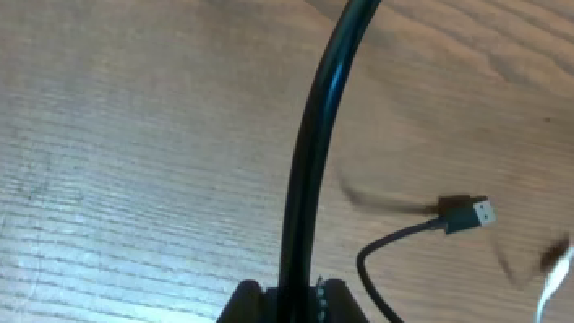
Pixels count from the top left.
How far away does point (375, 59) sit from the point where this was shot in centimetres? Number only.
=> 28.6
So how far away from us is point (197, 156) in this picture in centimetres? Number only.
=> 27.5
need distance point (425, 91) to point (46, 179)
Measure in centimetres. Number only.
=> 20.5
